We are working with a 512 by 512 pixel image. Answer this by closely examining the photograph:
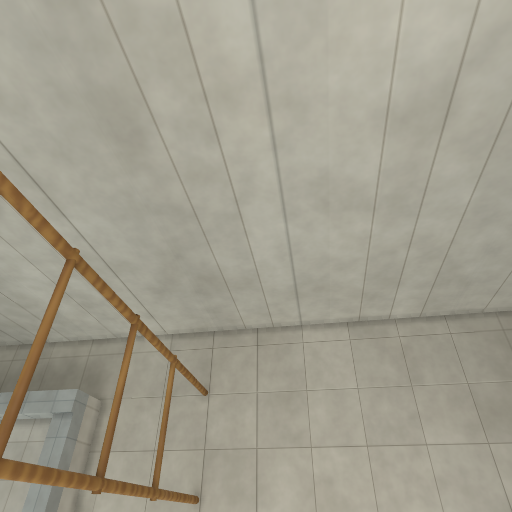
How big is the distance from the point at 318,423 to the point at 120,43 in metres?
1.581

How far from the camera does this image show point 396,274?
150.8cm

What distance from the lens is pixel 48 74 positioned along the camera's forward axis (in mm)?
839

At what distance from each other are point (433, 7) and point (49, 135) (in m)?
0.974

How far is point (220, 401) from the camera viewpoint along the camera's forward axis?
1734 mm

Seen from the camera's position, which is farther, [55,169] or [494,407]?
[494,407]

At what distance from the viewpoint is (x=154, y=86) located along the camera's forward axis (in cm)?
86.1

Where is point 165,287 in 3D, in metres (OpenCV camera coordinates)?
(-0.407, 0.142, 1.601)

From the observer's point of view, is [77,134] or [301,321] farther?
[301,321]

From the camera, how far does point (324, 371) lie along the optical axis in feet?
5.693

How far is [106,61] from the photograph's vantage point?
0.814 meters

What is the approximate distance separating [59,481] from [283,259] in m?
0.973

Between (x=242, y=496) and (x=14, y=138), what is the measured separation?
154.6 cm

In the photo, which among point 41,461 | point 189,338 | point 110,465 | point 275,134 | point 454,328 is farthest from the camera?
point 189,338

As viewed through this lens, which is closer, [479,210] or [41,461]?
[479,210]

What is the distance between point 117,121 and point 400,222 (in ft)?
3.128

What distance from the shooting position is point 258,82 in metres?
0.852

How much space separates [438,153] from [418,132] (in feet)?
0.348

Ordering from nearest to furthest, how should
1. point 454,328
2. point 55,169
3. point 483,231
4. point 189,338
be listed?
point 55,169, point 483,231, point 454,328, point 189,338

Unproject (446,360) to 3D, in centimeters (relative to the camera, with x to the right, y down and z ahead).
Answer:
(89.4, 49.0, 167.1)

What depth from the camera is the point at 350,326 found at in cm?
184.9

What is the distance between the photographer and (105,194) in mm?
1146

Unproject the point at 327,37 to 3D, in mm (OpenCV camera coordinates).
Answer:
(155, -474, 772)
